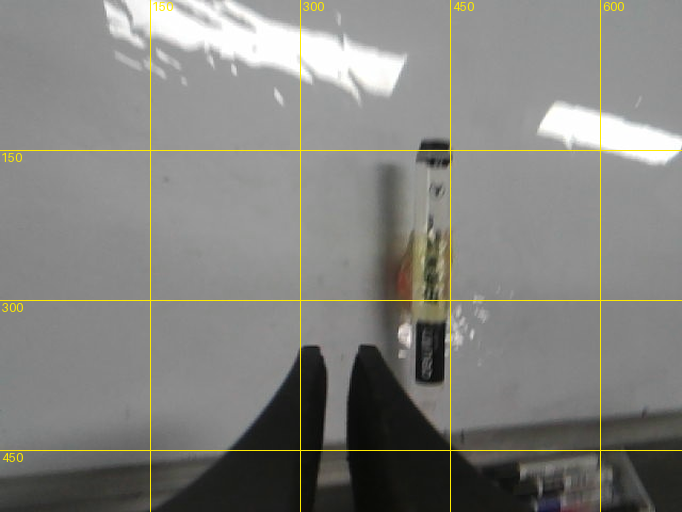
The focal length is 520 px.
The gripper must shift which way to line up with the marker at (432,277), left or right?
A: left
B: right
B
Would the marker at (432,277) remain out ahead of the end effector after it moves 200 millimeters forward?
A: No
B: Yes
A
